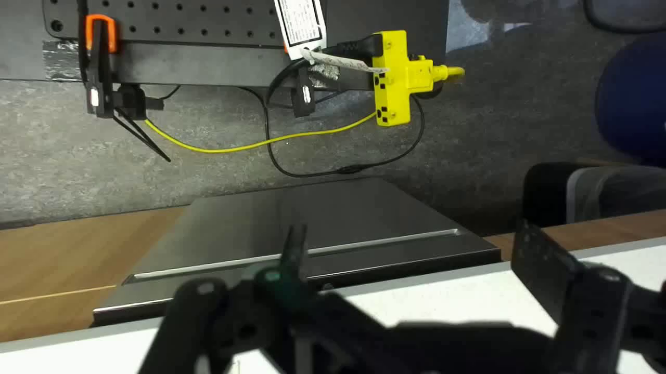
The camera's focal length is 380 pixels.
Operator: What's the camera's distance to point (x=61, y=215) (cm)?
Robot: About 126.0 centimetres from the camera.
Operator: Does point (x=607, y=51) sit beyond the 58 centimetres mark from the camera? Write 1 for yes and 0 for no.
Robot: 1
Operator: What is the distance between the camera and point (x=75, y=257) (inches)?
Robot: Approximately 32.2 inches.
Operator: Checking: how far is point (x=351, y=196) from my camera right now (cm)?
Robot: Maybe 105.2 centimetres.
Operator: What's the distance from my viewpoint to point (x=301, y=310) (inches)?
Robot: Somewhere near 3.6 inches.
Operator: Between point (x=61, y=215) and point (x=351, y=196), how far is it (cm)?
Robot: Estimated: 97.2 centimetres.
